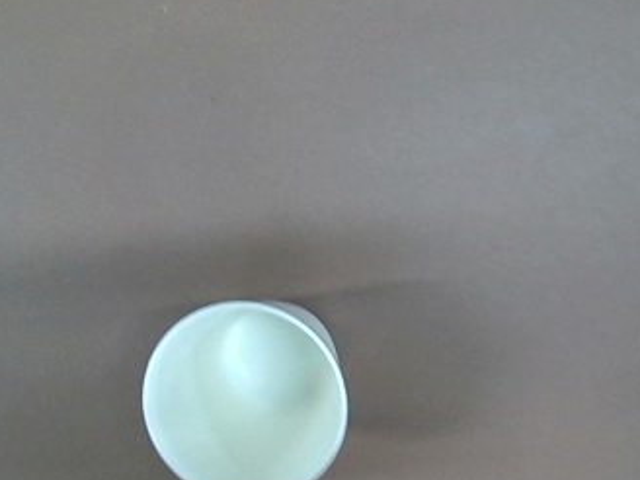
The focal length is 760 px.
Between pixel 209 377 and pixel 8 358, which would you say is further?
pixel 8 358

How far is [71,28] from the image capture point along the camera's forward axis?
14.13 inches

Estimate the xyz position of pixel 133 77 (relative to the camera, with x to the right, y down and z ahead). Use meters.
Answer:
(-0.082, -0.072, 0.357)

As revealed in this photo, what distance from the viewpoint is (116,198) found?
36.1 cm

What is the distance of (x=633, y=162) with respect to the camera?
13.22 inches

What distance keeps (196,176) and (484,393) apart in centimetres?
16.7

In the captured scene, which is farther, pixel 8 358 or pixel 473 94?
pixel 8 358

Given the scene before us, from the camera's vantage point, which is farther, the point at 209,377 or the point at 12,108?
the point at 12,108

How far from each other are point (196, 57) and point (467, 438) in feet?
0.704

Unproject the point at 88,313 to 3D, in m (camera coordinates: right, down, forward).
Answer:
(-0.107, 0.035, 0.365)

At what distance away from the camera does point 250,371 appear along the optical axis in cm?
35.5

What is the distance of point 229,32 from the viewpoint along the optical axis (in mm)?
352

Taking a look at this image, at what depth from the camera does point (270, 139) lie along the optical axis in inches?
13.87

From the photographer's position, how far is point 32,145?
36.3cm

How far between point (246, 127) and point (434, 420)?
0.161 metres

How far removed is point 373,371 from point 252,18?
168mm

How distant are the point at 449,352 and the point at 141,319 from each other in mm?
145

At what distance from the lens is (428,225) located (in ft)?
1.138

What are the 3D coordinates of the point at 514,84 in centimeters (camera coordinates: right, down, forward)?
(8.7, -6.9, 34.0)

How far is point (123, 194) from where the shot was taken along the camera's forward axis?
1.182 feet

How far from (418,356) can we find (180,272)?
0.385ft
